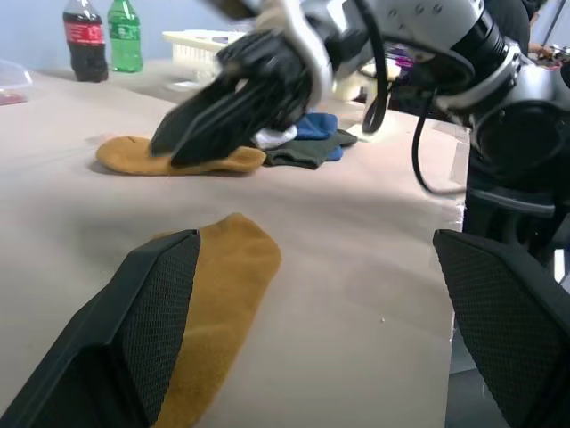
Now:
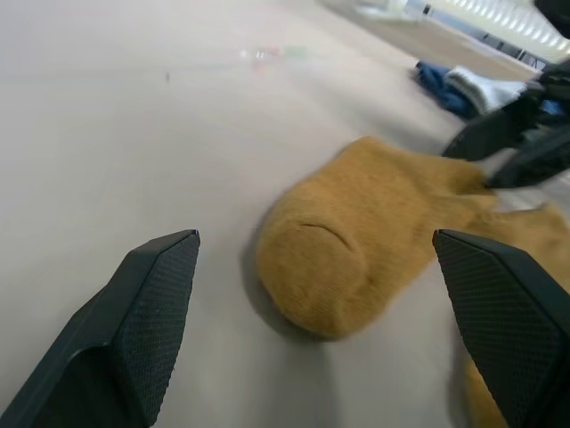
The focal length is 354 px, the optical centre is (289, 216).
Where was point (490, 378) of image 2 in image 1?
on the gripper
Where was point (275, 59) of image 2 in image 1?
[83, 150]
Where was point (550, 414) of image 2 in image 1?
on the gripper
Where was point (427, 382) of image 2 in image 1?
hidden
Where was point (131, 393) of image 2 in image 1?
on the gripper
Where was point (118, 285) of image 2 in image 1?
on the gripper
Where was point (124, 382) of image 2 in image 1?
on the gripper
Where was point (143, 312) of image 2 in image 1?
on the gripper
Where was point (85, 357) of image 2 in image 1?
on the gripper
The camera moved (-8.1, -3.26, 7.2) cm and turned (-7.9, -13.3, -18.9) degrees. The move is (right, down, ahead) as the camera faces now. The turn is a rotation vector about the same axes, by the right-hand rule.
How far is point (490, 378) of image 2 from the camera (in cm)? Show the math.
Same point in image 1: it moves with the camera, so can't triangulate
Depth ≈ 7.5 cm
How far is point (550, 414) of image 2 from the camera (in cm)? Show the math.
Same point in image 1: it moves with the camera, so can't triangulate
Depth ≈ 6.0 cm
